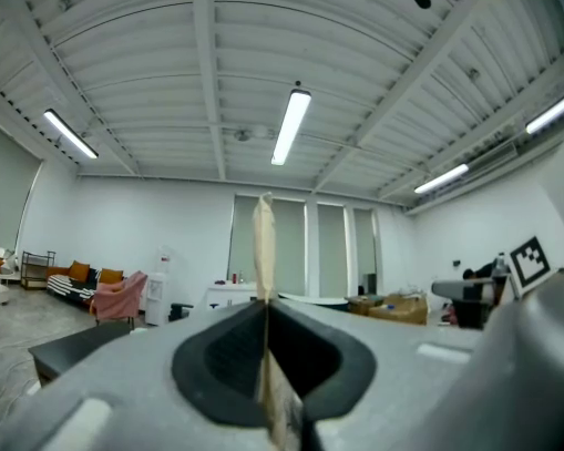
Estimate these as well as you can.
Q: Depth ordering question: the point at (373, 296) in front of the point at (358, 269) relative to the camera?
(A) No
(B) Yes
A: B
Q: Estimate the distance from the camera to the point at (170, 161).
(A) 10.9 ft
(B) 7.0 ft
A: A
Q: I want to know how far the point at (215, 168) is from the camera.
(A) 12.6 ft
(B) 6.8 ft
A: A
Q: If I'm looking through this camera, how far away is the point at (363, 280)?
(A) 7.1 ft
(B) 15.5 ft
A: B
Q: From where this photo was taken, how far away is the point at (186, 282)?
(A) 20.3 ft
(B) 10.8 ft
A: B
